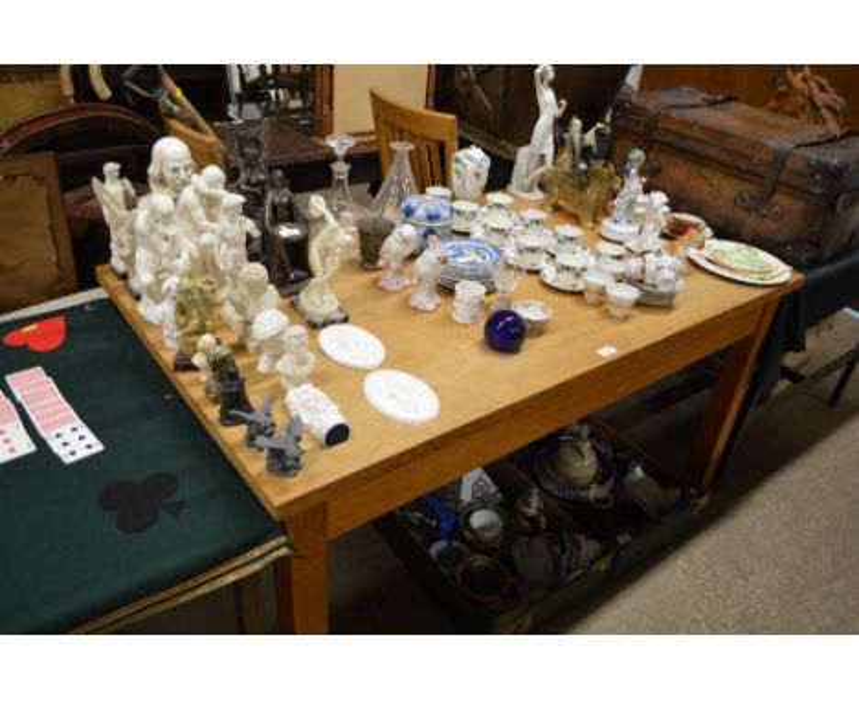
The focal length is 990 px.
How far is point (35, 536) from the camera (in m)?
1.66
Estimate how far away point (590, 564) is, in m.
2.33
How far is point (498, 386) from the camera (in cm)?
193.5
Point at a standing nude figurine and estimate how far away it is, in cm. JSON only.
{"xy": [323, 268], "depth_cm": 200.9}
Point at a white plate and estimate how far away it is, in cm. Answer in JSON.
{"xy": [731, 274], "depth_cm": 239.1}
